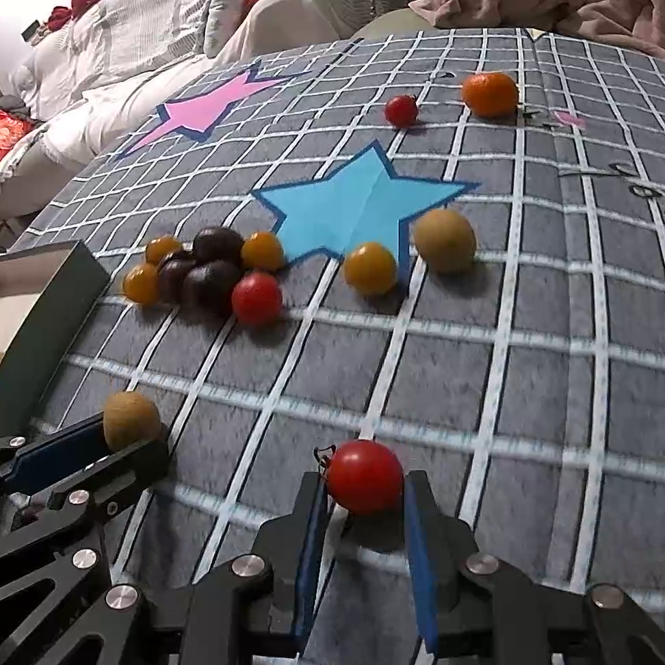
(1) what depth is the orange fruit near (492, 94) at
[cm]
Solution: 22 centimeters
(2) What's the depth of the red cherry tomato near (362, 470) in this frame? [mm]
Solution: 114 millimeters
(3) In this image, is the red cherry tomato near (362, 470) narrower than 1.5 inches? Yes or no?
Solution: yes
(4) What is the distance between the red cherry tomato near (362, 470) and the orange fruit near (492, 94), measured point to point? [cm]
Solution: 25 centimeters
